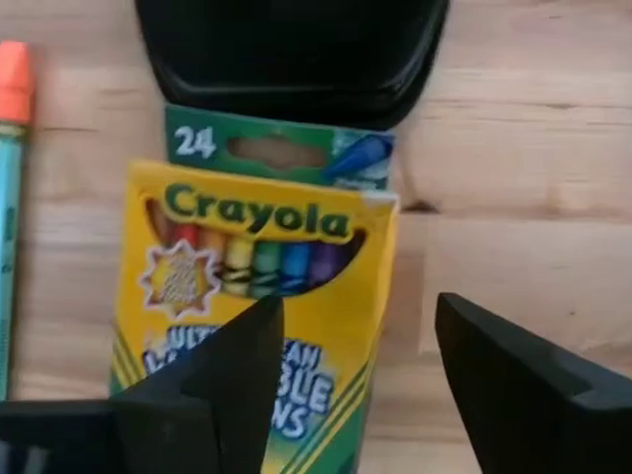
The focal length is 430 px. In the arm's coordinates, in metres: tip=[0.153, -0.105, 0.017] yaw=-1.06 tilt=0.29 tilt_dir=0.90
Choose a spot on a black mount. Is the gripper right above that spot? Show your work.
Black mount: pixel (290, 53)
Where the gripper would land: (367, 309)
Gap right in the picture ≈ -0.024 m
Gap up in the picture ≈ 0.071 m
Picture right, in the arm's axes = (cos(yaw), sin(yaw)) = (cos(-1.06), sin(-1.06)) = (0.489, -0.872)
Picture up, in the arm's axes = (-sin(yaw), cos(yaw)) = (0.872, 0.489)
Move = gap right × picture right + gap up × picture up = -0.024 × (0.489, -0.872) + 0.071 × (0.872, 0.489) = (0.050, 0.056) m
New position = tip + move = (0.153, -0.105) + (0.050, 0.056) = (0.203, -0.049) m
Length of the move = √(0.050² + 0.056²) = 0.075 m
Lined up (within 0.02 m)? 0.075 ≥ 0.02, so no
